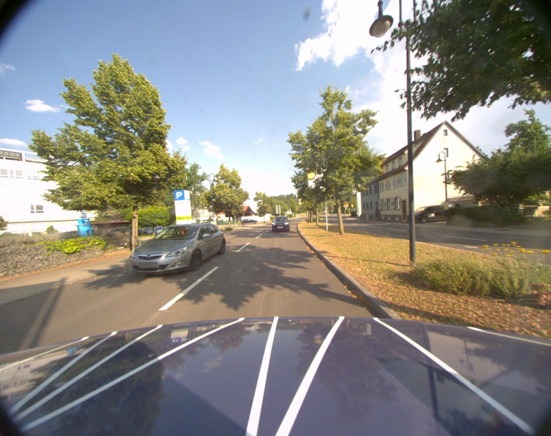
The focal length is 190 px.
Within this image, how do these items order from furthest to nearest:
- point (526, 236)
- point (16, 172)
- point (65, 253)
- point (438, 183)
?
point (16, 172) > point (438, 183) > point (526, 236) > point (65, 253)

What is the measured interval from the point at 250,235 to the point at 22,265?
13423mm

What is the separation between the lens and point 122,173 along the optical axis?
27.0 feet

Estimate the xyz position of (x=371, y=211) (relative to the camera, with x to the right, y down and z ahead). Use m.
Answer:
(18.49, -1.60, 37.83)

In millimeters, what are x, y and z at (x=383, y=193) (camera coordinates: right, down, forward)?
(17709, -4409, 32131)

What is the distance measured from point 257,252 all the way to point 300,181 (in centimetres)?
1730

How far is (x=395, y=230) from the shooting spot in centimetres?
1693

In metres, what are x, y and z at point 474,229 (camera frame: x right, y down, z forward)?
(15.08, 0.69, 14.74)

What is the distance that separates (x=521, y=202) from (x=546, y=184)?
2511mm

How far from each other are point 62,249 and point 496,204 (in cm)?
2833

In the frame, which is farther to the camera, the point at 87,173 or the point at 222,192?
the point at 222,192

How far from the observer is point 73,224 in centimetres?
4530

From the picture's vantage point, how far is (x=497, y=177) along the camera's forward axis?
1487 cm

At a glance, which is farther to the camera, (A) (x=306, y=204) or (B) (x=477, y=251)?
(A) (x=306, y=204)

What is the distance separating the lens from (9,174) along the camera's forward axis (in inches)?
1620

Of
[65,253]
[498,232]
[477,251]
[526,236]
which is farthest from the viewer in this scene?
[498,232]

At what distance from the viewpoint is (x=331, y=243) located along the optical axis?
10.6 m

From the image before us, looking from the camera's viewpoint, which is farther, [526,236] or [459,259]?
[526,236]

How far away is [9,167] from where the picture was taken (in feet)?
126

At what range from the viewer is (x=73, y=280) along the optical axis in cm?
571

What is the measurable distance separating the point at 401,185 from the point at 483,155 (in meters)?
8.77

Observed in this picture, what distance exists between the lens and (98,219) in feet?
165

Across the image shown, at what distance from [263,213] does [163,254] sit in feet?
134
